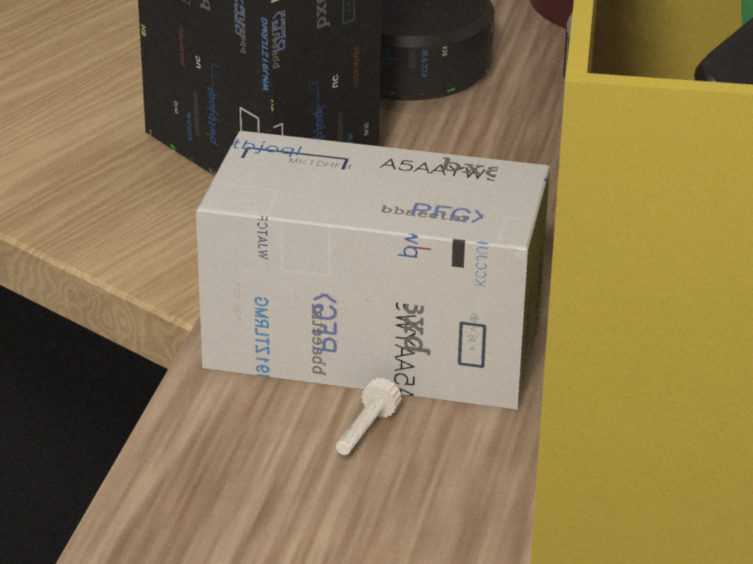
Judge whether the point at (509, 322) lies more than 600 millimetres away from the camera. Yes
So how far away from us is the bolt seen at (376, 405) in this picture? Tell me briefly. Estimated at 770 millimetres.
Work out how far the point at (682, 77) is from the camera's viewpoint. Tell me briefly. Around 949 millimetres.
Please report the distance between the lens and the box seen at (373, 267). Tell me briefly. Approximately 761 millimetres.
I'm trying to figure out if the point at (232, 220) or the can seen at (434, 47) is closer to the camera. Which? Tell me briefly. The point at (232, 220) is the nearer one.
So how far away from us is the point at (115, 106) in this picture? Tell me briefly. Its depth is about 988 millimetres.
